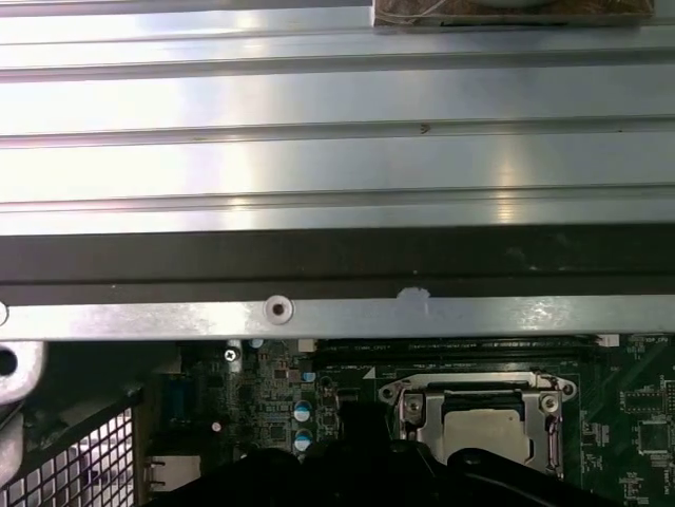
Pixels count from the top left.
Question: Could you estimate how far the spot at (x=451, y=36) is from the camera? A rough figure will do.
Answer: approximately 245 mm

Question: Does the spot at (x=441, y=414) appear closer to the camera than the spot at (x=432, y=123) in this picture? Yes or no?
Answer: yes

Question: Depth check: is the spot at (x=188, y=338) in front of the spot at (x=522, y=392) from the camera's point of view? Yes or no?
Answer: yes

Question: Range to the spot at (x=41, y=72)? A rough figure will do.
Answer: approximately 248 mm

